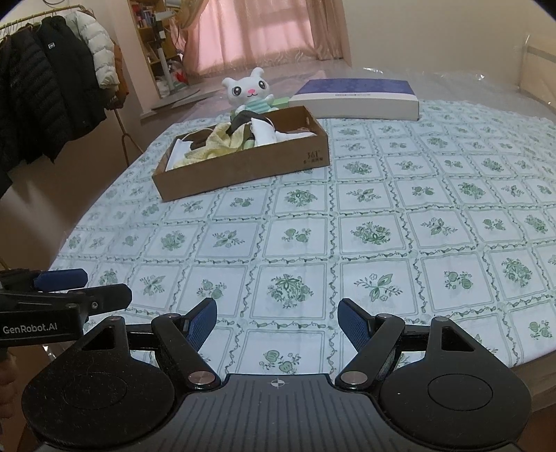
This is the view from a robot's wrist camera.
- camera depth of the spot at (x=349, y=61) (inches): 49.6
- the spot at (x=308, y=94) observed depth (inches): 25.7
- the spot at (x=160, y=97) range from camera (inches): 66.5
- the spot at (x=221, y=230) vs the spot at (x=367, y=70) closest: spot at (x=221, y=230)
